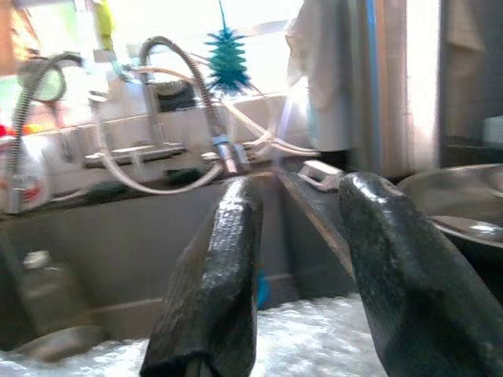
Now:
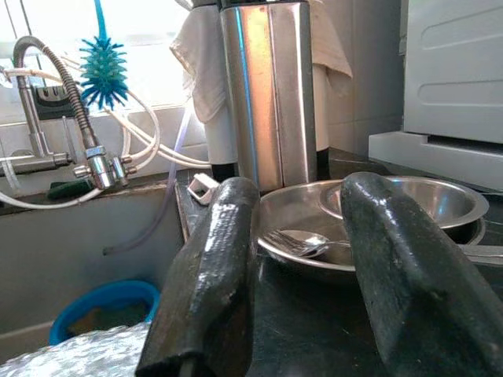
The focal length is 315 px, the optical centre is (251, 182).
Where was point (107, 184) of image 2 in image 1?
[231, 170]
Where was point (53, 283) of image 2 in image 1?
[168, 263]
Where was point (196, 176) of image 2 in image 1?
[307, 163]
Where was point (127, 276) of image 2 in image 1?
hidden
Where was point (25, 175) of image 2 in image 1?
[145, 163]
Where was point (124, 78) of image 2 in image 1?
[245, 68]
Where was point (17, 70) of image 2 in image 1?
[142, 68]
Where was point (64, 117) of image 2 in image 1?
[179, 109]
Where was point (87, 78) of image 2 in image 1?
[212, 71]
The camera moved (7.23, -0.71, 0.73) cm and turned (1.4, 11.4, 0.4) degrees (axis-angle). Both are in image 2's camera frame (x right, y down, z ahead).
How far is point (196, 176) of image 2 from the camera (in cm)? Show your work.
In image 1: (307, 163)
Lens distortion: small
With the camera's turn undone = (307, 163) rotated by (-1.4, -11.4, -0.4) degrees = (244, 171)
Disparity in x = 244 - 196 = 48 px
Pixels from centre = 244 - 251 = -7 px
Depth = (focal length * move right - pixels from centre * move ahead) / disparity = (315 * 7.23 - (-7) * 0.73) / 48 = (2277.45 - (-5.11)) / 48 = 2282.56 / 48 = 47.6 cm
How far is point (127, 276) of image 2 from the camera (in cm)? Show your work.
In image 1: hidden, so can't triangulate
Depth by eye: about 57.3 cm
